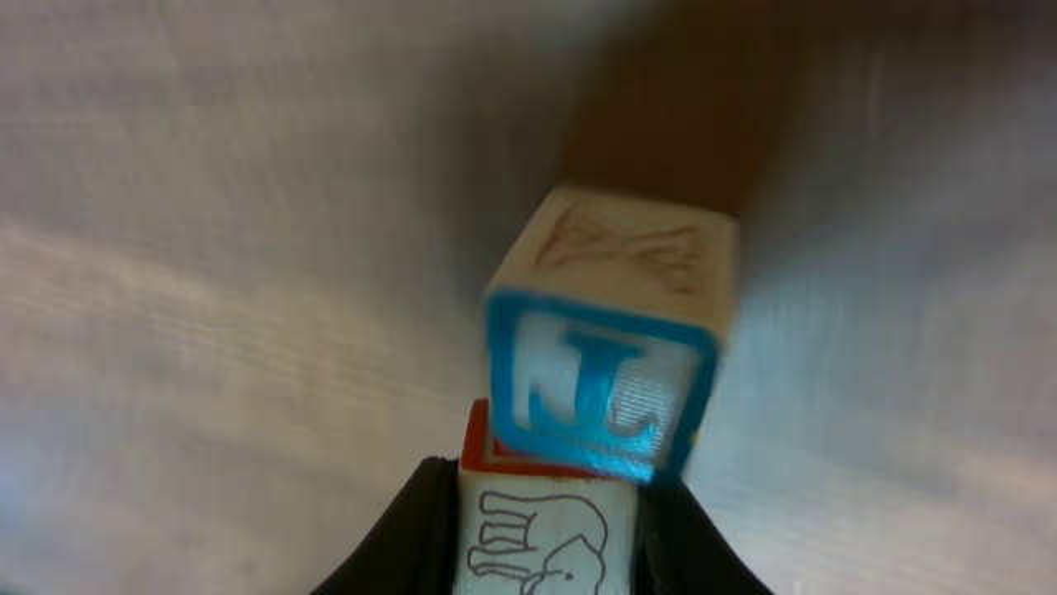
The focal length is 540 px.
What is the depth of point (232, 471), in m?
0.190
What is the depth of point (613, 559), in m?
0.081
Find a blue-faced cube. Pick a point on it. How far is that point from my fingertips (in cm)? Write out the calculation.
Where the fingertips would meet: pixel (524, 489), depth ≈ 9.5 cm
Blue-faced cube: pixel (611, 290), depth ≈ 6.9 cm
Ahead = object depth − fingertip depth = 6.9 − 9.5 = -2.6 cm
Right of the fingertips ≈ 1.1 cm
Down from the fingertips ≈ -3.5 cm
Total distance = √(ahead² + right² + down²) = √((-2.6)² + 1.1² + (-3.5)²) = 4.5 cm
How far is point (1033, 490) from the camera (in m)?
0.093
